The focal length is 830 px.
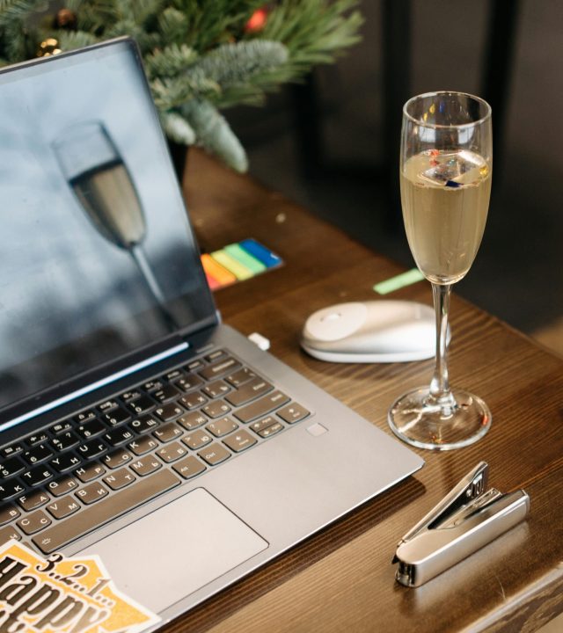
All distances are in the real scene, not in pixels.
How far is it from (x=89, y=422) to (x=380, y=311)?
27cm

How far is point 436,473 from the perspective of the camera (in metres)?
0.60

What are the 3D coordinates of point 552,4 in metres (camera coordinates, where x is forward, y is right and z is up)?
(2.14, 0.70, 0.81)

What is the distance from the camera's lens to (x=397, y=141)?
7.98 feet

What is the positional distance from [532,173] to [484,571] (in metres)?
1.87

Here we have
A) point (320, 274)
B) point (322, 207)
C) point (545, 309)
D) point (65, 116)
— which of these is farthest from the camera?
point (322, 207)

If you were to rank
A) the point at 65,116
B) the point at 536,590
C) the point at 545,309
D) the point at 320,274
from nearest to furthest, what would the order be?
the point at 536,590
the point at 65,116
the point at 320,274
the point at 545,309

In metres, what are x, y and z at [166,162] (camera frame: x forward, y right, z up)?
(0.71, -0.10, 0.13)

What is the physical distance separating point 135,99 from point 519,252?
1549 mm

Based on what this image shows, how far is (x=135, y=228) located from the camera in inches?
27.6

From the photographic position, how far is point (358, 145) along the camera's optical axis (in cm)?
258

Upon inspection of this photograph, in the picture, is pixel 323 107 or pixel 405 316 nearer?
pixel 405 316

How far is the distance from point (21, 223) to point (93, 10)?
30 centimetres

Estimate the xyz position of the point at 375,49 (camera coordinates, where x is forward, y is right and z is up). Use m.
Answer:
(2.55, 0.29, 0.83)

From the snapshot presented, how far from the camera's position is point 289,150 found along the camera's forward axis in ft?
8.64

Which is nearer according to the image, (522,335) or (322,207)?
(522,335)

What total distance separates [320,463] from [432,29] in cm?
212

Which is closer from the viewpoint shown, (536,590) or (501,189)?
(536,590)

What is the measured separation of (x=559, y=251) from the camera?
204 centimetres

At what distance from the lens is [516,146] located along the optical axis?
2273 mm

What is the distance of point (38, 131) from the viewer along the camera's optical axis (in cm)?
65

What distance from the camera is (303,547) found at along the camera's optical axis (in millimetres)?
545

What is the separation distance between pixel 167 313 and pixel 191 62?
0.25 m
